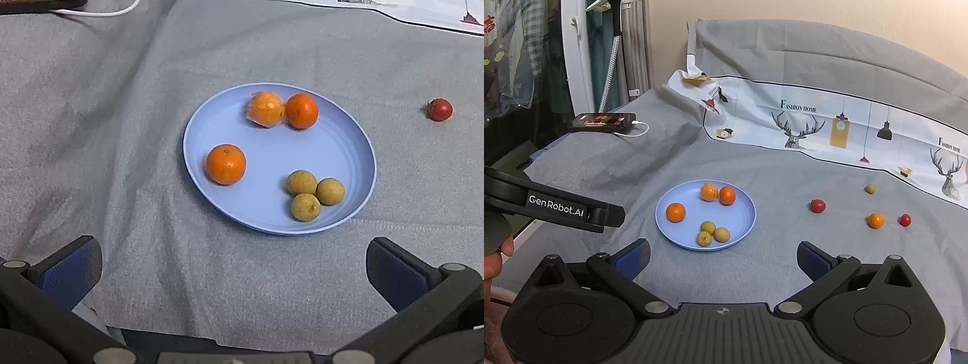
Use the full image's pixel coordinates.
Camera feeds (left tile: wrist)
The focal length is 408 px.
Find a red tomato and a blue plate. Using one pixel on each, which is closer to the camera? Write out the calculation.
Red tomato: pixel (440, 109), depth: about 48.2 cm
Blue plate: pixel (347, 154), depth: about 42.7 cm
Compare the depths: 42.7 < 48.2
Closer: blue plate
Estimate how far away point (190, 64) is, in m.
0.514
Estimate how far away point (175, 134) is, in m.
0.425
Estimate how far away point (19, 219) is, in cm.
23.4
